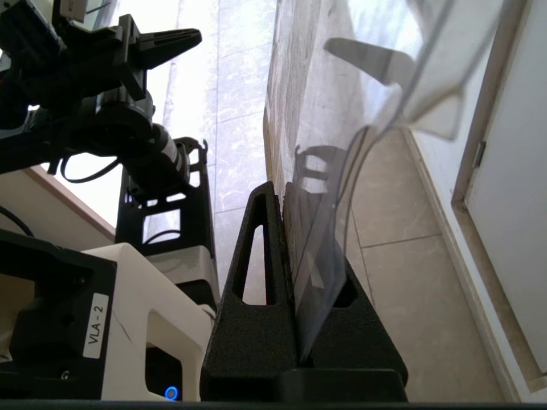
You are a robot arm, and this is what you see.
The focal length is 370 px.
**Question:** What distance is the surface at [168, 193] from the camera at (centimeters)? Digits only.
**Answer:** 58.1

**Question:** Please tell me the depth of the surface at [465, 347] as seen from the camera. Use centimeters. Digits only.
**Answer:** 117.2

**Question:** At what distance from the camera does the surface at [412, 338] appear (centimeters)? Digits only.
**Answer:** 122.0

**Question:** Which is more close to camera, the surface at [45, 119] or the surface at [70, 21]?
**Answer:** surface at [70, 21]

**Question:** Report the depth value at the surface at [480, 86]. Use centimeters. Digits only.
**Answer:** 86.2

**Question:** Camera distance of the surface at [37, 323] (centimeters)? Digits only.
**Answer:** 22.4

